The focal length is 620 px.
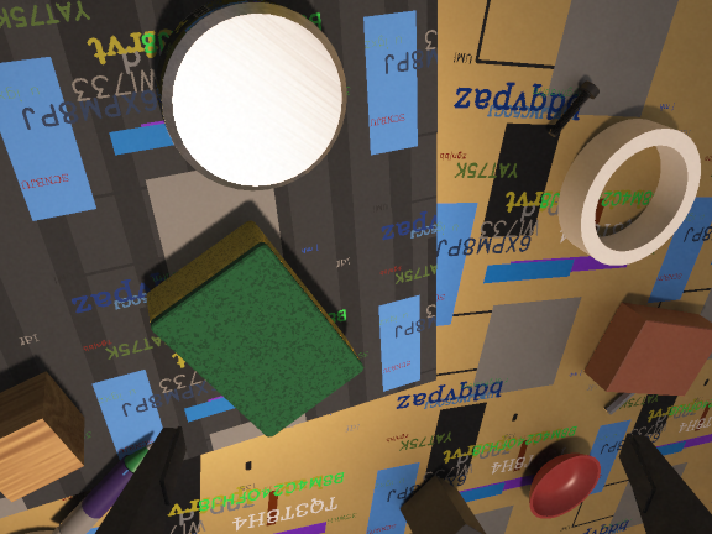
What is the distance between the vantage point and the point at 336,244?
36.8cm

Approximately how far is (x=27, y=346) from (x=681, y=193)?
1.385ft

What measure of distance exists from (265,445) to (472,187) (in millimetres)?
223

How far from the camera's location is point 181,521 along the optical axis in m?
0.430

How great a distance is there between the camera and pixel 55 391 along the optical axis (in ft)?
1.107

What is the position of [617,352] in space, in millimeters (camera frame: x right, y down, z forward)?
(207, 68, 488)

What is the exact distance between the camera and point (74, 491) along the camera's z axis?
38.3 cm

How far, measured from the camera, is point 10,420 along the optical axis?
0.313 metres

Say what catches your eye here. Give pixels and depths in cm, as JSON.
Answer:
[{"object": "marker", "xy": [97, 501], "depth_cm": 37.5}, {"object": "box", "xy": [652, 350], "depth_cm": 48.9}, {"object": "sponge", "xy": [252, 330], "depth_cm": 33.3}, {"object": "bolt", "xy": [575, 106], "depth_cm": 37.9}, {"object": "can", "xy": [250, 93], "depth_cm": 27.4}, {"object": "block", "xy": [26, 436], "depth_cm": 30.8}]

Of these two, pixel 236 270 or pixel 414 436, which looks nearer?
pixel 236 270

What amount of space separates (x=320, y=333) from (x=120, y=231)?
0.392ft

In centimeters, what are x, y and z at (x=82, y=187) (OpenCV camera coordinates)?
(-13.3, -3.9, 30.1)

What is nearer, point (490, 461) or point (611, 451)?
point (490, 461)

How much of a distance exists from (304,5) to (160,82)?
81mm

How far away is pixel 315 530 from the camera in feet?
1.597

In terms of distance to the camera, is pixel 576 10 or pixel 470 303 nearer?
pixel 576 10

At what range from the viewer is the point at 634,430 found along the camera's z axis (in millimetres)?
587

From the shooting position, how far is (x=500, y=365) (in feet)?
1.558
